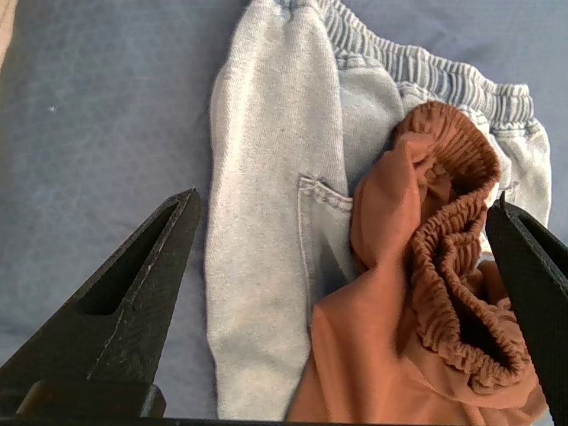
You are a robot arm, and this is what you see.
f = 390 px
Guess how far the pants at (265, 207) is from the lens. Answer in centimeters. Estimated at 24.6 cm.
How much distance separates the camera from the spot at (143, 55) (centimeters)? It's about 21.7 cm away.
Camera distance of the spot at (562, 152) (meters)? It's 0.477 m away.
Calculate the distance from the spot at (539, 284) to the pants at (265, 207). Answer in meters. roughly 0.177 m
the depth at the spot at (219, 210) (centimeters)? Depth: 23.1 cm.
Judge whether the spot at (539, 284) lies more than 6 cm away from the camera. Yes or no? yes
